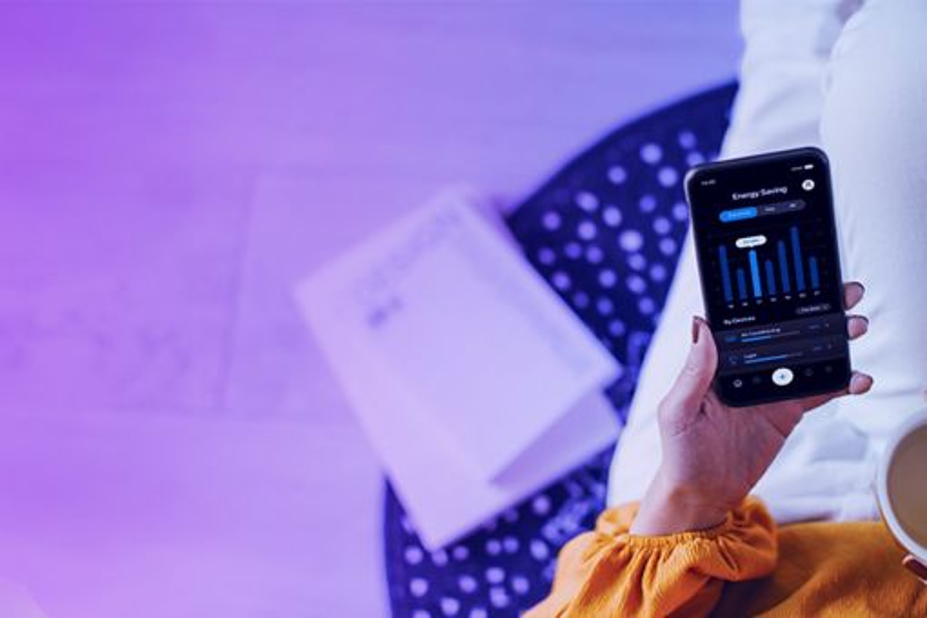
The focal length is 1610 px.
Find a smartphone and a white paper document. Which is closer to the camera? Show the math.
Smartphone: pixel (771, 275), depth ~ 99.8 cm
White paper document: pixel (458, 366), depth ~ 136.8 cm
Comparison: 99.8 < 136.8
Closer to the camera: smartphone
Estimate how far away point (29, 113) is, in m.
1.536
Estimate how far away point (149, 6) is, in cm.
154.2
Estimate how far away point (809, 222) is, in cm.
99.4
